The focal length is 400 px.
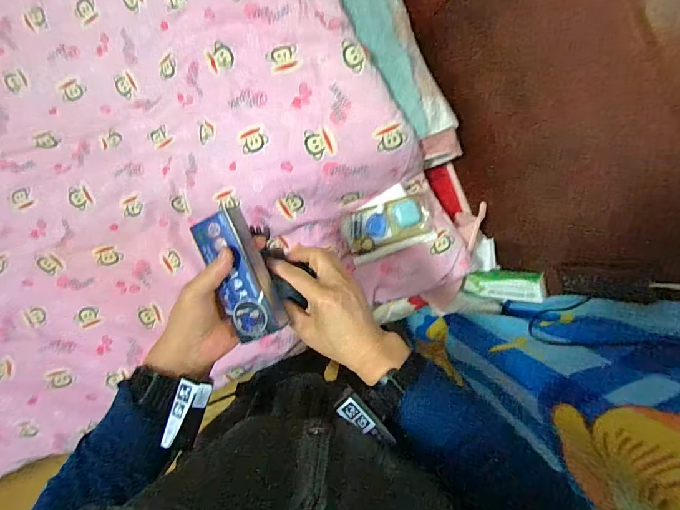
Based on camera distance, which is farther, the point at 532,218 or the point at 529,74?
the point at 532,218

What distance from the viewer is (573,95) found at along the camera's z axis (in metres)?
0.589

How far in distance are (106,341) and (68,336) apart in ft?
0.235

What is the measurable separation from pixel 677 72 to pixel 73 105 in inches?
37.84

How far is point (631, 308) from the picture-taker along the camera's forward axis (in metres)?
0.576

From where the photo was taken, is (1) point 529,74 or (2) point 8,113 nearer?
(1) point 529,74

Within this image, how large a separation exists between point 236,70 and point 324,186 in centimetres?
24.4

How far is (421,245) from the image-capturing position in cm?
73.8

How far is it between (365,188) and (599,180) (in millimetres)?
356

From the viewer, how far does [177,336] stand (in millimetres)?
396

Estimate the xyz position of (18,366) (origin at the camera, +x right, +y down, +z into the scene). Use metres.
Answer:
(-0.598, 0.206, 0.711)

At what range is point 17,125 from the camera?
2.340 feet

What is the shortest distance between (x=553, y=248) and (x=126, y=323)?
31.41 inches

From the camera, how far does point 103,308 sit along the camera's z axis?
0.757m

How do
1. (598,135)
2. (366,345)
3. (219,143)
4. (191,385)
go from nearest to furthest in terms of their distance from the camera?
(191,385)
(366,345)
(598,135)
(219,143)

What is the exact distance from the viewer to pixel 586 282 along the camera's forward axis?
64.3cm

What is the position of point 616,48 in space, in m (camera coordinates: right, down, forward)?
(0.355, -0.267, 0.523)

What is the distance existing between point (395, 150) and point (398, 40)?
18.8 cm

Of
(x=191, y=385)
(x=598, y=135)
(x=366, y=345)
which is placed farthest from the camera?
(x=598, y=135)

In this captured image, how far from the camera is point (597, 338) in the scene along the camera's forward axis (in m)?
0.566

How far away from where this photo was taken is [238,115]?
0.662m

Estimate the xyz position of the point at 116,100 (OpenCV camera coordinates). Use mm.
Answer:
(-442, -305, 747)

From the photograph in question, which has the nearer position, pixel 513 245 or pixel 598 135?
pixel 598 135
